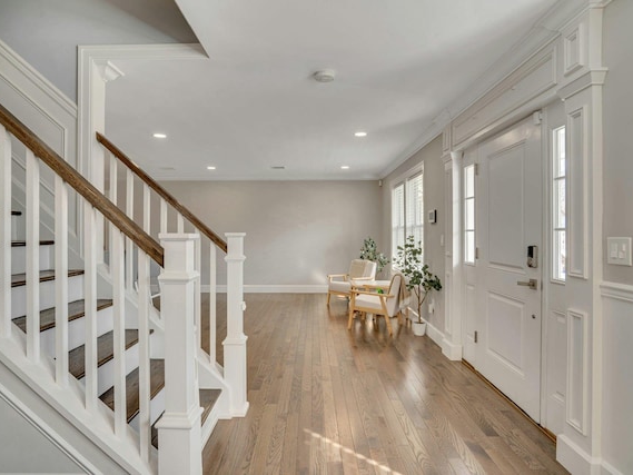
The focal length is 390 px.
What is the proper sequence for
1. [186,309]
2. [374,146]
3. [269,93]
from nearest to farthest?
[186,309]
[269,93]
[374,146]

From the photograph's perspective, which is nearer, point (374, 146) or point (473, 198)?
point (473, 198)

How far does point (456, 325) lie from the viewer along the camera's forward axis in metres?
3.73

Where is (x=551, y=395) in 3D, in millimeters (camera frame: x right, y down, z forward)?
(1367, 921, 2331)

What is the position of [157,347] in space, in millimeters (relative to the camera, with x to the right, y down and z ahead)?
(-1001, 693, 2453)

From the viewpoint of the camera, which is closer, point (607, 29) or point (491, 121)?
point (607, 29)

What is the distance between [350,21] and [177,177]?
629cm

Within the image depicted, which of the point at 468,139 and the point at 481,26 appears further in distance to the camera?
the point at 468,139

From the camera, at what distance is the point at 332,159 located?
6172 mm

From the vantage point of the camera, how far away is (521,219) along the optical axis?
8.76ft

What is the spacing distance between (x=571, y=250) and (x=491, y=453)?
115 cm

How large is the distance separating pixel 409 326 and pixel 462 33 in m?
3.60

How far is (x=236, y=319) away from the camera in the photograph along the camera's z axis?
2.56 m

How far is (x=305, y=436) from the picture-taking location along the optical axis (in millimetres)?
2286

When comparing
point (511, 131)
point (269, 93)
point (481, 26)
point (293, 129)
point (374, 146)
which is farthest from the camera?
point (374, 146)

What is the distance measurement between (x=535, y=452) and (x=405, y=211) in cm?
424

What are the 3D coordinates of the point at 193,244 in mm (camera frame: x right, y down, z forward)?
(-505, 27, 1597)

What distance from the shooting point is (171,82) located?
3.08 meters

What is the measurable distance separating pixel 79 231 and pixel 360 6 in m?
2.20

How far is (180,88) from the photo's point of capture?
3204mm

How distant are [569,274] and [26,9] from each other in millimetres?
3724

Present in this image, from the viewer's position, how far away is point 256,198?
26.4ft

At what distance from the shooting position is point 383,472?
6.40ft
